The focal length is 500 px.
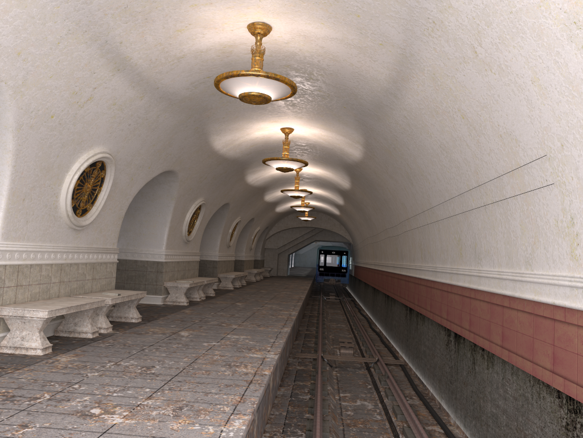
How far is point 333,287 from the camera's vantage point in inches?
1712

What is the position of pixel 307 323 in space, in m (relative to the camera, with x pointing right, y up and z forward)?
(0.55, -3.63, 17.64)

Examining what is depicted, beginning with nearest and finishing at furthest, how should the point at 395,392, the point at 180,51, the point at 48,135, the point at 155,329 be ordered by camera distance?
the point at 48,135 → the point at 180,51 → the point at 155,329 → the point at 395,392

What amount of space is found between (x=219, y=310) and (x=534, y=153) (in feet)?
26.2

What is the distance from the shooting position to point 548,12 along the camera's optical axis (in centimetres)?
327

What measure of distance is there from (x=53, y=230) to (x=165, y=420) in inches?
159

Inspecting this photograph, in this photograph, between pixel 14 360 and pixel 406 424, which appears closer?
pixel 14 360

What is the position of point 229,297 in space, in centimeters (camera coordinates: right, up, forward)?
(-174, -222, 1418)

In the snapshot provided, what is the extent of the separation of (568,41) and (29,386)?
4.95 m

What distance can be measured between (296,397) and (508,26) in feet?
21.0

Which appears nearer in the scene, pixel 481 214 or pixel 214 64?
pixel 481 214

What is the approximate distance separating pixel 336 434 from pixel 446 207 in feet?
11.7

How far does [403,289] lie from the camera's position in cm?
1197

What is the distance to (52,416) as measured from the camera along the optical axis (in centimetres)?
366

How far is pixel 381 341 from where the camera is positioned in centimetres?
1419

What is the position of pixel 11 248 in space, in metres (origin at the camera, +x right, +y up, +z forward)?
(-3.25, -0.34, 5.87)

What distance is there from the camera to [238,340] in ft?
24.0

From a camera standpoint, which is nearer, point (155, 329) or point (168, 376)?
point (168, 376)

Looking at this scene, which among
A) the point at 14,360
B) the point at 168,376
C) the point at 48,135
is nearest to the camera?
the point at 168,376

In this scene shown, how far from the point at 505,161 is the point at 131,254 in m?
8.99

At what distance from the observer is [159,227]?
11647mm

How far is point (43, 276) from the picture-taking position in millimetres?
6600

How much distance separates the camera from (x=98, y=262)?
8170 millimetres
